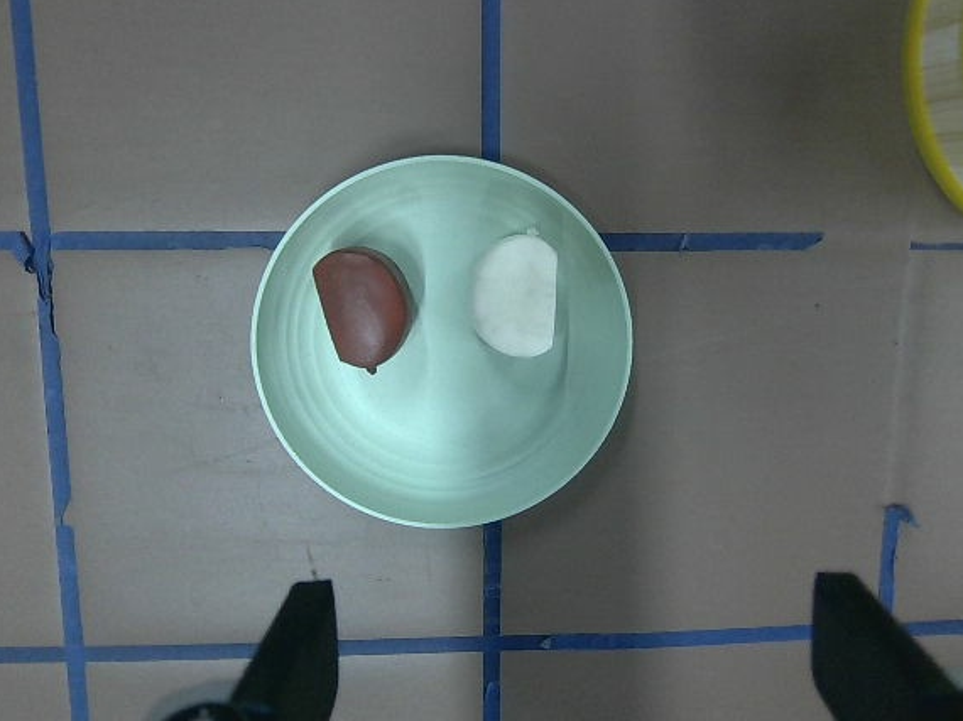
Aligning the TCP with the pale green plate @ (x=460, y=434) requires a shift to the left.
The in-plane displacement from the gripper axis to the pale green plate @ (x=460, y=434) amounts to 42 mm to the left and 40 mm down.
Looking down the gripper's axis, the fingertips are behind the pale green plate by 281 mm.
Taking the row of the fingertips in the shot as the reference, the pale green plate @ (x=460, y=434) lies above it.
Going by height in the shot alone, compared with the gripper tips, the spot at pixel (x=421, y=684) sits lower.
